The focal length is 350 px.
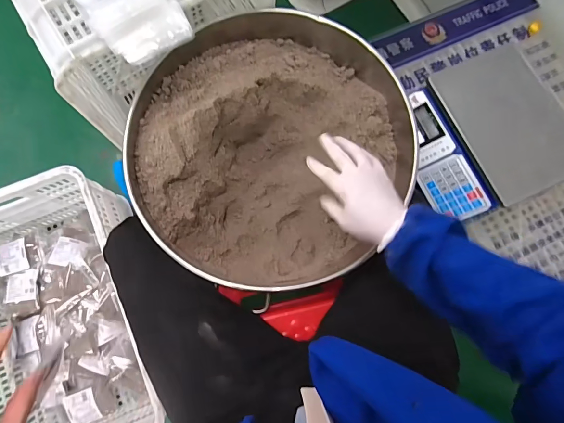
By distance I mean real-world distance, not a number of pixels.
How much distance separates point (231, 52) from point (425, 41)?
20.47 inches

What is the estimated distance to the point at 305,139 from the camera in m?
0.729

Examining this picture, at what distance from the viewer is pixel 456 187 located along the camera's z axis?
755 millimetres

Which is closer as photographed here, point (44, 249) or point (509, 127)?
point (509, 127)

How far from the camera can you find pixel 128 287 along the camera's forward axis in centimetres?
56.4

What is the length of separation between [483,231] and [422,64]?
0.428 meters

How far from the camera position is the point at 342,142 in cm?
53.3

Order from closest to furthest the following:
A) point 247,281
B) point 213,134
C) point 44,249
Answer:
point 213,134, point 247,281, point 44,249

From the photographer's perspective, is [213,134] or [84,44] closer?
[84,44]

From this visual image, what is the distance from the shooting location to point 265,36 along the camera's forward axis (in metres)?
0.722

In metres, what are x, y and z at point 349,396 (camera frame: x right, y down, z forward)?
(0.061, 0.171, 0.338)

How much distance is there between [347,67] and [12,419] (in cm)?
76.3

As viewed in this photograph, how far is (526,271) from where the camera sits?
16.38 inches

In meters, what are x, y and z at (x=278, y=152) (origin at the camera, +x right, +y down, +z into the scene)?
(-0.010, -0.133, 0.774)

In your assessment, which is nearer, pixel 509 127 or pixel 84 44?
pixel 84 44

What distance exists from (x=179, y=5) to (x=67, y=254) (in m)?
0.734

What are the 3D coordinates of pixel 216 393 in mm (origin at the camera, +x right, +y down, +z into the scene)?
(-95, 255, 494)

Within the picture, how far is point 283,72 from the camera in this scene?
0.652 meters

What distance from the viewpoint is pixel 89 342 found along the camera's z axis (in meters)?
0.918

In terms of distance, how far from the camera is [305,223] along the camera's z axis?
79.4 cm

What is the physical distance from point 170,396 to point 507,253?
2.489 feet

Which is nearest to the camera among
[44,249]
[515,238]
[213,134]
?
[213,134]

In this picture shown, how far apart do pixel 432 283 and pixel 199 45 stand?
0.605 metres
